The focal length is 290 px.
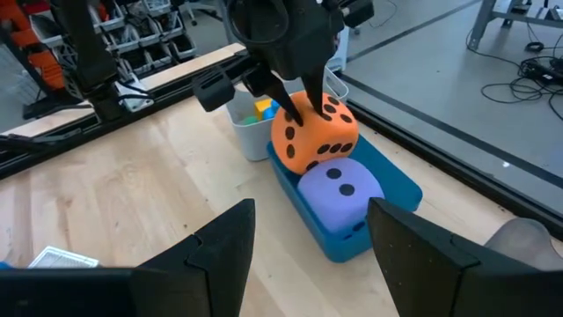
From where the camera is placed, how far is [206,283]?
57 mm

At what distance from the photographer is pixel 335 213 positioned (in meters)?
0.29

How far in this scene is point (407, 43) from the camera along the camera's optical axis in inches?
100.83

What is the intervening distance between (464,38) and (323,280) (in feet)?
9.74

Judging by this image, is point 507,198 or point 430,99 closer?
point 507,198

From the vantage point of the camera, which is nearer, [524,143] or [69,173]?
[69,173]

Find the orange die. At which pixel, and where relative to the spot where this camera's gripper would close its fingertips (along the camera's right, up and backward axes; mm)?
[314, 132], offset (24, 48, -198)

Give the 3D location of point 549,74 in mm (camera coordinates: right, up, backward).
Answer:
(1836, 590, -1926)

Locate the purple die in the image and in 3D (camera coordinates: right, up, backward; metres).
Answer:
(339, 190), at (0.061, -0.033, -0.308)

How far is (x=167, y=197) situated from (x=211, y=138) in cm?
14.4

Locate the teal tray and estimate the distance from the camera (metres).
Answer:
(392, 180), 0.335 metres

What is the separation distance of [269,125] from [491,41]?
2858 millimetres

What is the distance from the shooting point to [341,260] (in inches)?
12.68

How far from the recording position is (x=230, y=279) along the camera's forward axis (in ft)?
0.24

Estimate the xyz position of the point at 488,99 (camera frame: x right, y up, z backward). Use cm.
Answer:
(137.9, 40.8, -187.3)

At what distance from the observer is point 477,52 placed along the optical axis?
7.602 ft

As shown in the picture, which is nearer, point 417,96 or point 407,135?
point 407,135

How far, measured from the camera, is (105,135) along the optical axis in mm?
582

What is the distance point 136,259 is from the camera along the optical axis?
14.52 inches

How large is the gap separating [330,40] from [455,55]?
263.6cm
